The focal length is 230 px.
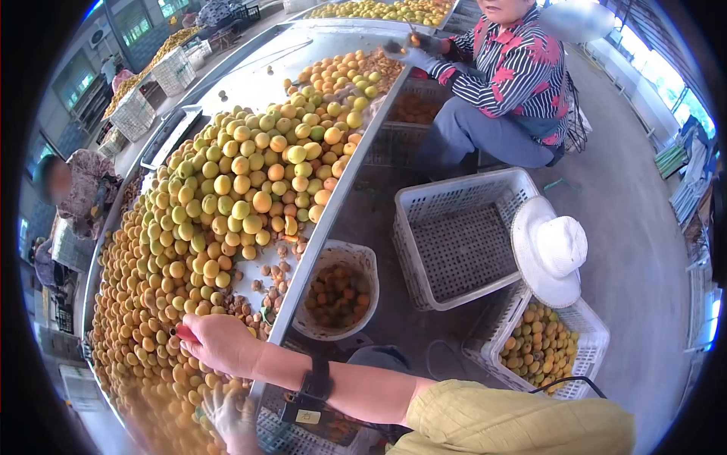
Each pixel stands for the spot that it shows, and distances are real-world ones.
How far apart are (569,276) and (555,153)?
0.480 m

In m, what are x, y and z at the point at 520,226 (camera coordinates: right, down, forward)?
(0.472, -0.011, 0.642)

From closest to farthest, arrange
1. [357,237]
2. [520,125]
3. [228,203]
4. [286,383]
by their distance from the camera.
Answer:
1. [286,383]
2. [228,203]
3. [520,125]
4. [357,237]

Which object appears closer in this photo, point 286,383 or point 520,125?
point 286,383

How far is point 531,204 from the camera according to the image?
0.665m

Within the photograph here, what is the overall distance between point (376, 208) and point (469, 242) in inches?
16.14

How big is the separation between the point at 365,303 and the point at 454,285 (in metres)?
0.358

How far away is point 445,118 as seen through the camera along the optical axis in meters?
0.594

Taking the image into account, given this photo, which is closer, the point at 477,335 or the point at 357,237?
the point at 477,335

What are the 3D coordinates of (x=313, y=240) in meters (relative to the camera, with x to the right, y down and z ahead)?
(-0.113, 0.020, 0.427)

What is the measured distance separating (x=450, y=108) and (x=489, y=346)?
70.2 cm

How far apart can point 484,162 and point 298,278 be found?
1.061 meters

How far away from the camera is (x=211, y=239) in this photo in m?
0.458

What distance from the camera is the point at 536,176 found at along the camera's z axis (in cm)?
101.8

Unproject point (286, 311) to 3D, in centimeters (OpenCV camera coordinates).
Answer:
(-15.6, 14.6, 37.8)

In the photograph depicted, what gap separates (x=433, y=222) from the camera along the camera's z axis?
36.88 inches

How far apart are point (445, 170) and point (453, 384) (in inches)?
26.92

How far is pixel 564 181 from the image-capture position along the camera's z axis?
1083mm

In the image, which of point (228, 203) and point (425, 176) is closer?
point (228, 203)

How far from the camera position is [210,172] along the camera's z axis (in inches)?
16.72

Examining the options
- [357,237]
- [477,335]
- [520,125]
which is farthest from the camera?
[357,237]

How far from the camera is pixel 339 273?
2.569ft

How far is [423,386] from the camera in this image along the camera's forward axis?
245 millimetres
